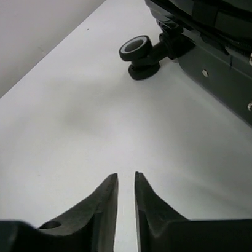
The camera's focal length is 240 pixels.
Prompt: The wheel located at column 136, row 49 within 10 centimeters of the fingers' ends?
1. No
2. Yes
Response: 1. No

